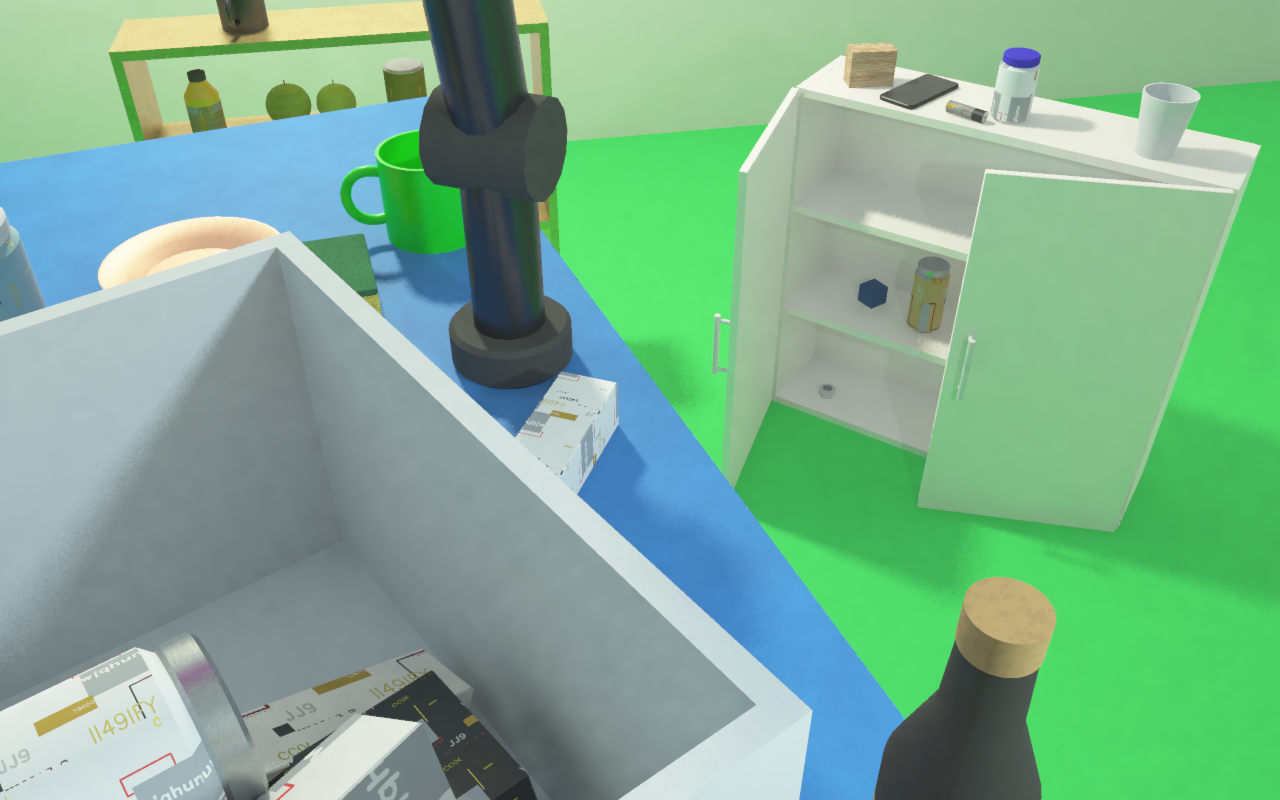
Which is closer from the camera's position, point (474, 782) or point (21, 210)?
point (474, 782)

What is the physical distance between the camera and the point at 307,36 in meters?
1.905

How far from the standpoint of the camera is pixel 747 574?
70.1cm

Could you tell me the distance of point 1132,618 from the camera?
6.256 ft

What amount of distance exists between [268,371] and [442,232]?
414mm

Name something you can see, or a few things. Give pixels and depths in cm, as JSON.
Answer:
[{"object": "mug", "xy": [409, 199], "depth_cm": 99.2}]

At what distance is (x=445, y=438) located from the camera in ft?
1.615

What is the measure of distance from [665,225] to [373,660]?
8.135 feet

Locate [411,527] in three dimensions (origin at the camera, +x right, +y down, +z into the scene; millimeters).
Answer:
(-121, 67, 586)

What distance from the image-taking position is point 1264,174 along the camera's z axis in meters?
3.281

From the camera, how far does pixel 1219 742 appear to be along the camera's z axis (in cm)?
170.7

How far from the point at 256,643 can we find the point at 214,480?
0.329 feet

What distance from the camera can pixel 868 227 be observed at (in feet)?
6.717

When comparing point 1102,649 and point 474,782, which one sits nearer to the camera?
point 474,782

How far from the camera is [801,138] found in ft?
6.699

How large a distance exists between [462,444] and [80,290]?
65.6 cm

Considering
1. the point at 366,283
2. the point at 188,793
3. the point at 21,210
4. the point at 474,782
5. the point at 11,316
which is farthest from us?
the point at 21,210

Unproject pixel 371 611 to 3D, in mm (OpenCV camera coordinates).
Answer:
(-163, 128, 672)
